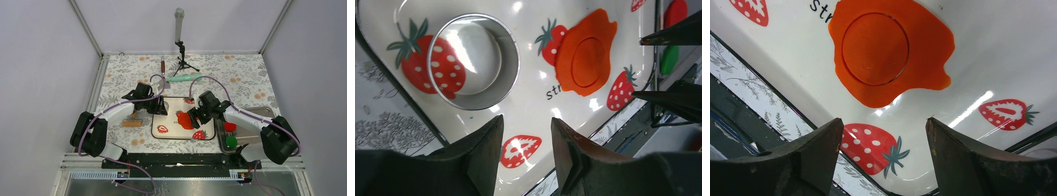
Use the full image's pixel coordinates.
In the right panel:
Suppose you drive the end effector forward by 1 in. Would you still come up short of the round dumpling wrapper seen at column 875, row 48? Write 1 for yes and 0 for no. 1
